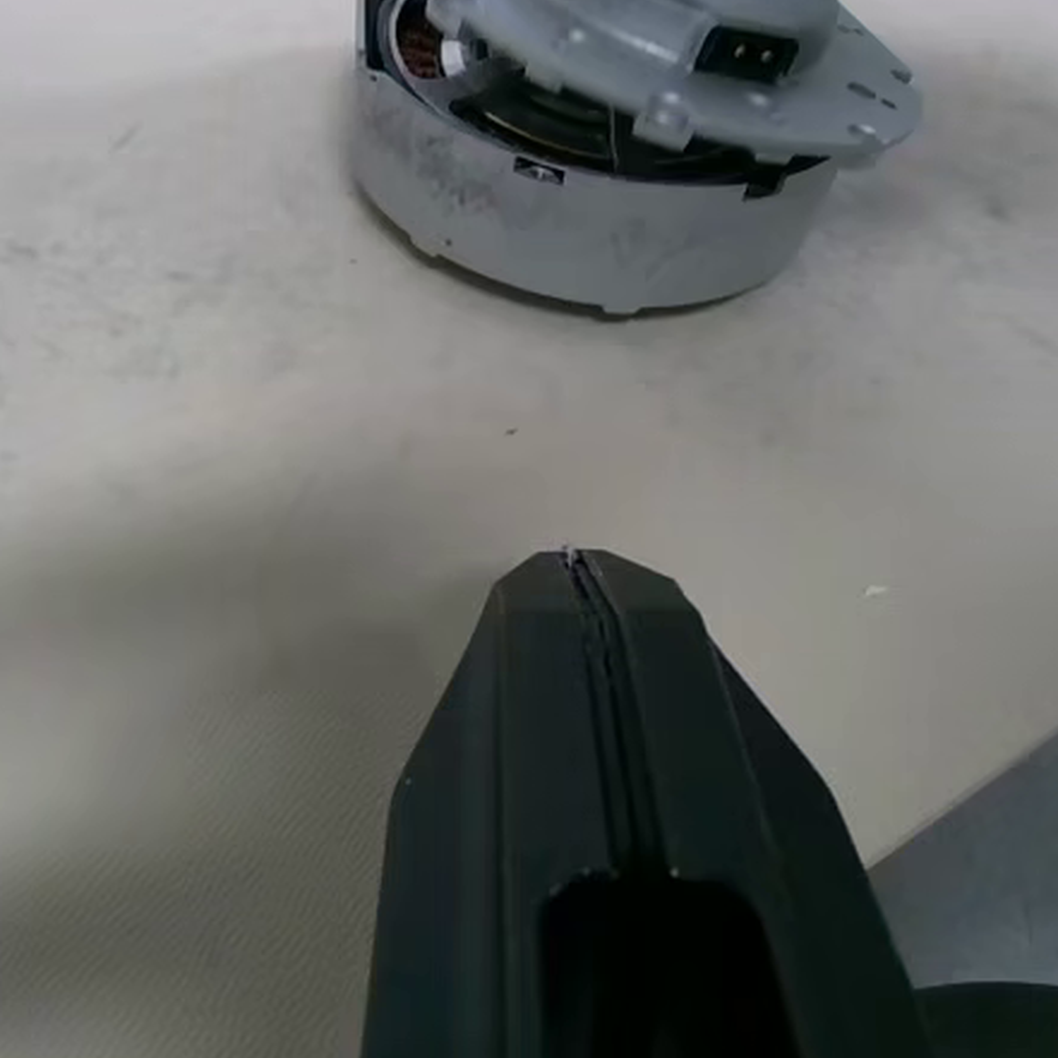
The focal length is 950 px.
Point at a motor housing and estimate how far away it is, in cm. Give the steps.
Pixel: (588, 226)
Edges: (351, 119), (917, 119)
Apparent span = 917 − 351 = 566 px
True span ≈ 9.4 cm
Distance from the camera = focal length × true span / apparent span = 950 × 9.4 / 566 = 15.8 cm
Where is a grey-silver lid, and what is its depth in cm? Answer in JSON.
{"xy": [648, 22], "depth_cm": 14.0}
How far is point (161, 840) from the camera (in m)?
0.095
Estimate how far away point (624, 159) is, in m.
0.145
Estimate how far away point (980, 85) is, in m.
0.234
